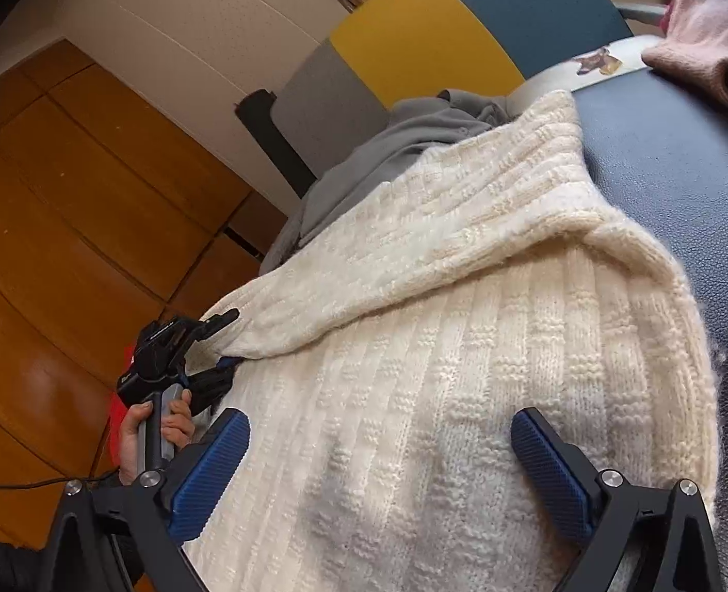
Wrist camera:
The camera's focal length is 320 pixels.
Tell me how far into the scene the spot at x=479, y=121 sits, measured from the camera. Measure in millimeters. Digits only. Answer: 598
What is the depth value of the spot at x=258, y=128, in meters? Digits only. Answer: 1.037
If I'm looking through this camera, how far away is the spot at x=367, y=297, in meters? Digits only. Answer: 0.241
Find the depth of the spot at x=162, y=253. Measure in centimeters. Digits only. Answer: 106.5
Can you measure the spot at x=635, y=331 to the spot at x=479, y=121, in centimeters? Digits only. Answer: 66.2
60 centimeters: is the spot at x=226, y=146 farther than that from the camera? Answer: Yes.
